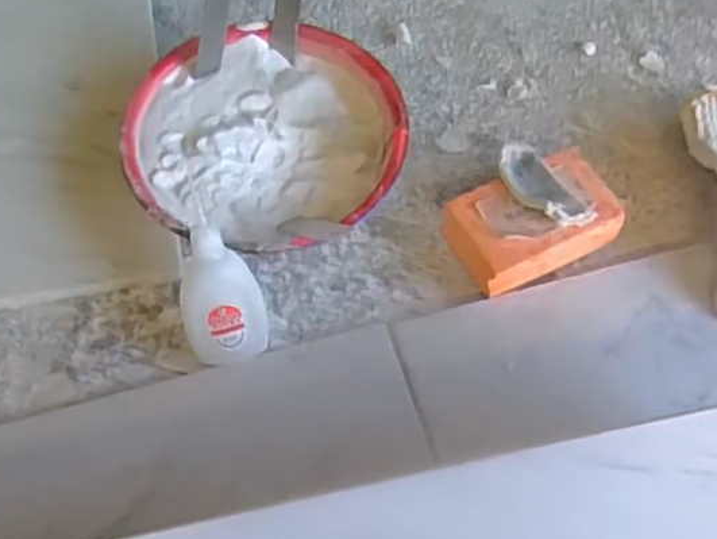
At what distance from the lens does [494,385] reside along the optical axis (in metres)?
0.453

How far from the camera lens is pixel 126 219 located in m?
0.489

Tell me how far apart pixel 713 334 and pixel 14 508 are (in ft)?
1.287

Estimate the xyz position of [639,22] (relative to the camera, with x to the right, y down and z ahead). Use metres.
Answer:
(0.198, -0.174, 0.594)

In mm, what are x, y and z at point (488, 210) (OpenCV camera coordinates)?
(75, -34, 479)

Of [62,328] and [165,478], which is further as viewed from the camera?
[62,328]

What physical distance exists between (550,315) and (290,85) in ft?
0.696

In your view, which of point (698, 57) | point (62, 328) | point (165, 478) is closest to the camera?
point (165, 478)

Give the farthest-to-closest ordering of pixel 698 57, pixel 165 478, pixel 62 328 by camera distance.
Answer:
pixel 698 57, pixel 62 328, pixel 165 478

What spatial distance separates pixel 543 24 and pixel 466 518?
37.6cm

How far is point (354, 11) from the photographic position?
23.27 inches

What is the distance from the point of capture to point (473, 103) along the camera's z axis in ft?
1.827

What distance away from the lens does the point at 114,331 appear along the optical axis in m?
0.471

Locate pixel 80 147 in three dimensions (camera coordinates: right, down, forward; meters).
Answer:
(-0.175, -0.076, 0.511)

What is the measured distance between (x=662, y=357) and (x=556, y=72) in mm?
215

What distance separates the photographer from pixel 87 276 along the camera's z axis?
18.93 inches

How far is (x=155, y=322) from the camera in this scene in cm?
47.7

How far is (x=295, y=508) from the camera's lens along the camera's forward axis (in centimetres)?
34.4

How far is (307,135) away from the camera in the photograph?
1.650 ft

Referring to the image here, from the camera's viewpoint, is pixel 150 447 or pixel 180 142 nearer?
pixel 150 447

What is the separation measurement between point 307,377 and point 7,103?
0.267 meters

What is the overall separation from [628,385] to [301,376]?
0.181m
